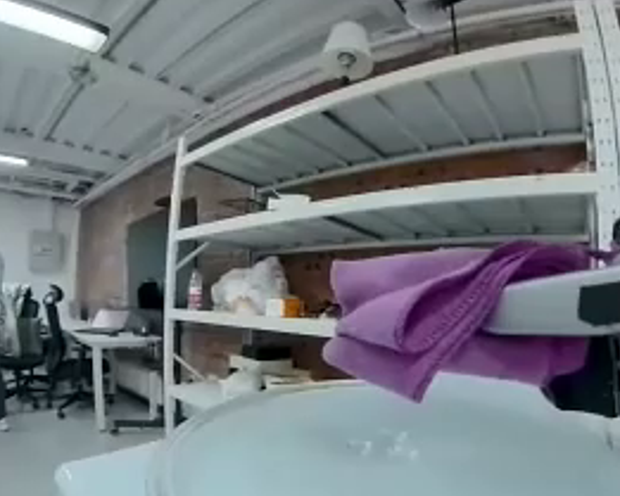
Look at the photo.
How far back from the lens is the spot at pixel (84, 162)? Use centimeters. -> 444.0 centimeters
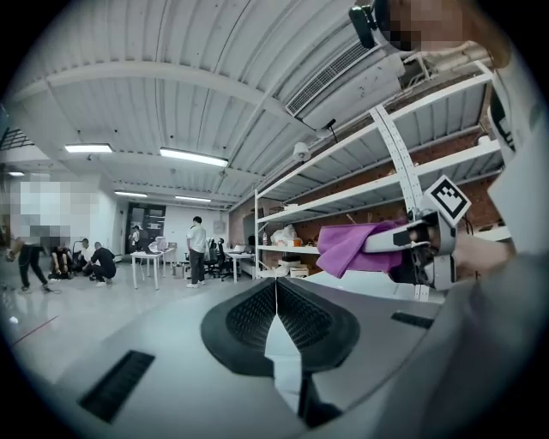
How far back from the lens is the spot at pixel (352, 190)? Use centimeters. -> 84.7 centimeters
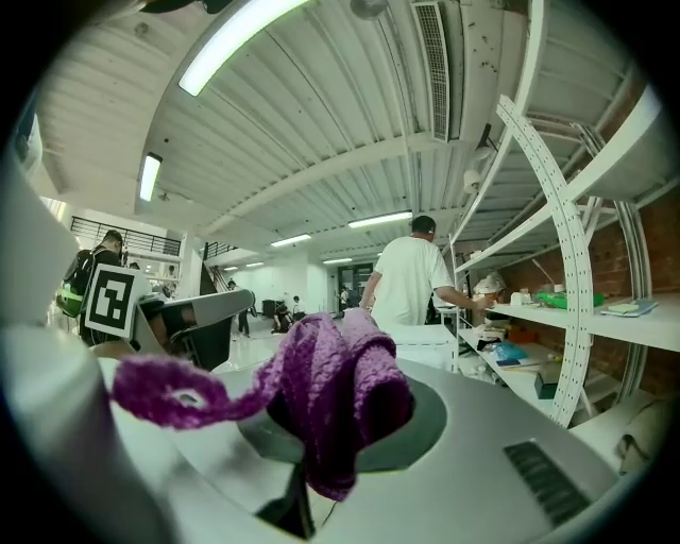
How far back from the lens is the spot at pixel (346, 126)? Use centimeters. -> 142.2 centimeters
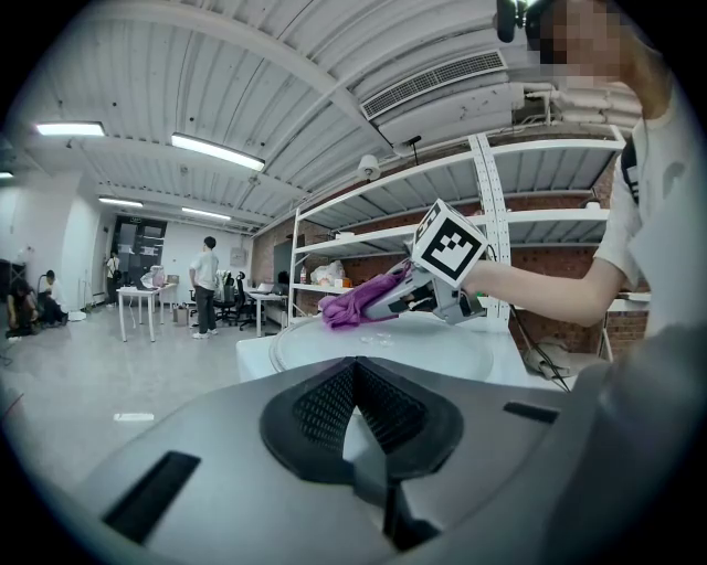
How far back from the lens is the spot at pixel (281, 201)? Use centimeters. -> 366.1 centimeters
